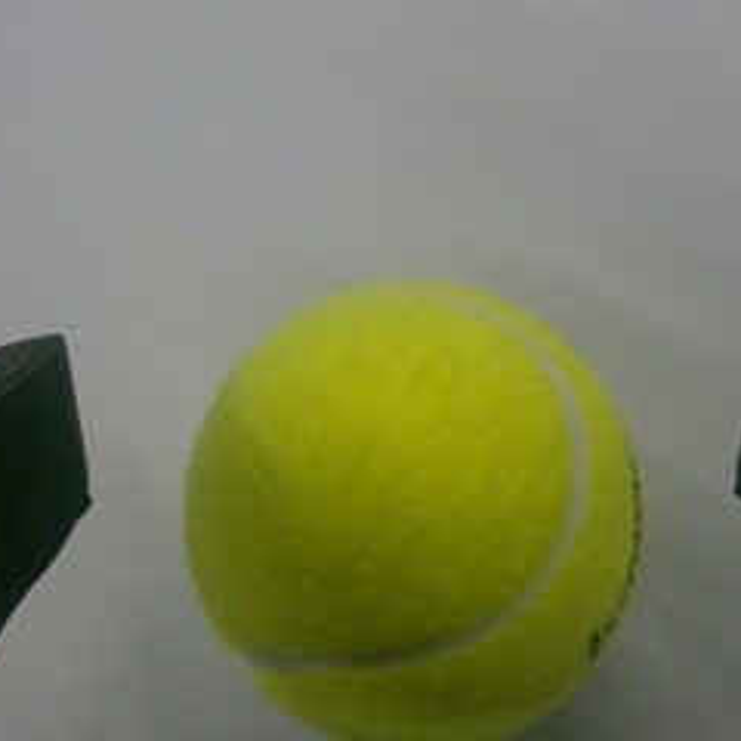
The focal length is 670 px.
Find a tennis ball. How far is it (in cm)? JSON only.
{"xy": [415, 510], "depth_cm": 7.0}
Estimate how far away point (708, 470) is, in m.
0.125
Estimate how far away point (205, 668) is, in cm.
13.4
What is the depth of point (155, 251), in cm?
17.3
